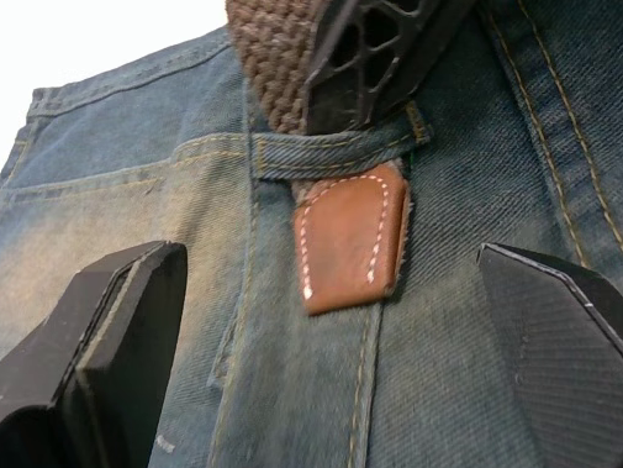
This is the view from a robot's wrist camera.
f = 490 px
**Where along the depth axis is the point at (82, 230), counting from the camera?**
207 mm

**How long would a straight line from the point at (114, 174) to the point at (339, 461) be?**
162 mm

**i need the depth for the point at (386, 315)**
113 mm

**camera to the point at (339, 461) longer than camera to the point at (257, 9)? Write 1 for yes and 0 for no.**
0

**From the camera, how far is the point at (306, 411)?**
108 mm

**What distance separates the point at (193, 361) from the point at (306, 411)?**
38 mm

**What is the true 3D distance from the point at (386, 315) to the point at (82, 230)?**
152 mm

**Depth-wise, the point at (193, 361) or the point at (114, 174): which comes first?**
The point at (193, 361)

